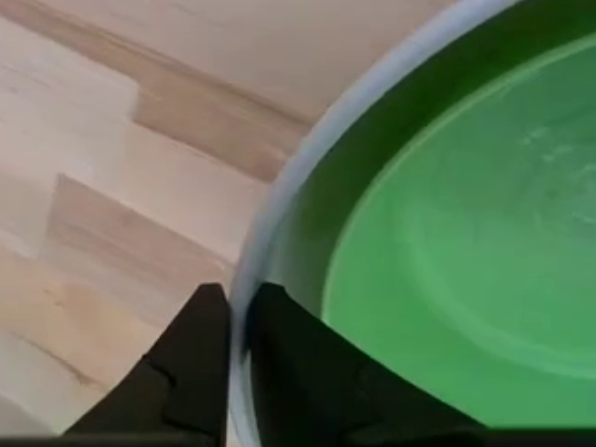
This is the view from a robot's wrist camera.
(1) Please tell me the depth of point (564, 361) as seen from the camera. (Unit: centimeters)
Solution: about 17.0cm
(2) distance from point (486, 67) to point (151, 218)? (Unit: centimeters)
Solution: about 11.0cm
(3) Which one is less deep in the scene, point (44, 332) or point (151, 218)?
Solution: point (151, 218)
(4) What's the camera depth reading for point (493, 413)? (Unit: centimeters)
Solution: about 16.3cm
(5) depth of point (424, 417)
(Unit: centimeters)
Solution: about 6.5cm
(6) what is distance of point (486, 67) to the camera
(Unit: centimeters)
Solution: about 14.1cm
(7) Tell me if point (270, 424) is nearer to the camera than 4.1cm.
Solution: no
